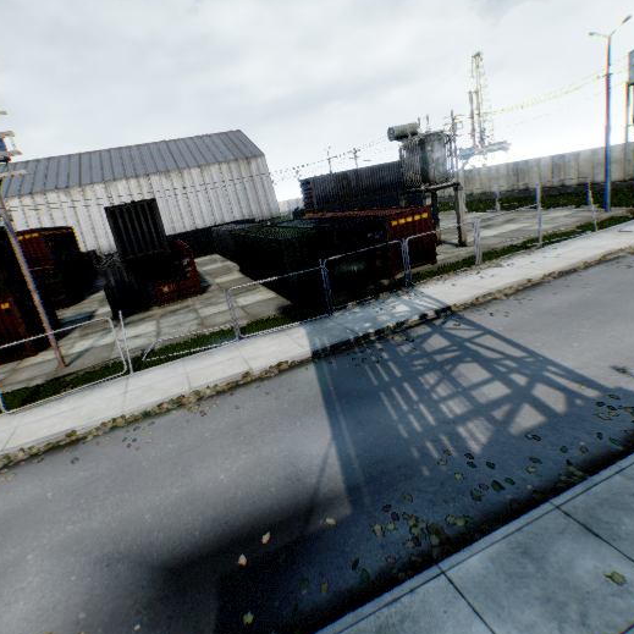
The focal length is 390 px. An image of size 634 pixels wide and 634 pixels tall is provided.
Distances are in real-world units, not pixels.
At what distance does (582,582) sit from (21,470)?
11.0 m

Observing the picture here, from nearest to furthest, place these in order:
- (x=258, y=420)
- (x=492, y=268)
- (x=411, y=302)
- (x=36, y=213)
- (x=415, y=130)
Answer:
(x=258, y=420) < (x=411, y=302) < (x=492, y=268) < (x=415, y=130) < (x=36, y=213)

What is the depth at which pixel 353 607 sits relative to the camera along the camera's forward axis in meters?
5.04

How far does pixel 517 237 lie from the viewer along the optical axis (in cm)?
2268

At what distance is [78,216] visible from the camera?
164ft

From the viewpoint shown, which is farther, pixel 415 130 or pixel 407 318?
pixel 415 130

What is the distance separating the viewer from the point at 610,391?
8265 millimetres

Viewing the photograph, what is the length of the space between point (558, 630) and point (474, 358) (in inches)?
266

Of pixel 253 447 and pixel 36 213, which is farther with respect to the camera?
pixel 36 213

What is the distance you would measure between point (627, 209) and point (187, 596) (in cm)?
2994

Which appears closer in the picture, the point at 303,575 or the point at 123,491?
the point at 303,575

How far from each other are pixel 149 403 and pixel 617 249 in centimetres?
1906

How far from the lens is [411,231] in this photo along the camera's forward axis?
19218mm

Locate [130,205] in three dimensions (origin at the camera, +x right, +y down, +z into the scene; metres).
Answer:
(-9.78, -5.82, 19.65)

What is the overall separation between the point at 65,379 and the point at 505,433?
1444 centimetres

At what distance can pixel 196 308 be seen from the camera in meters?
20.6

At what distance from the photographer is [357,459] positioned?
24.9ft

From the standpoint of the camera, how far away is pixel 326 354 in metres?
12.4

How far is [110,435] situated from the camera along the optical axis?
9989 mm

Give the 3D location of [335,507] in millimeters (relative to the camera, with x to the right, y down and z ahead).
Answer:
(279, 3102, 6580)

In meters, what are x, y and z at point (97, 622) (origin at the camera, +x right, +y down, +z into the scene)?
(-3.00, 4.13, 5.36)

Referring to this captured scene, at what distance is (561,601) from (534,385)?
16.7 feet

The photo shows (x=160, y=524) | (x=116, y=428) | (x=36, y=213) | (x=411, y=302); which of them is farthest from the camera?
(x=36, y=213)
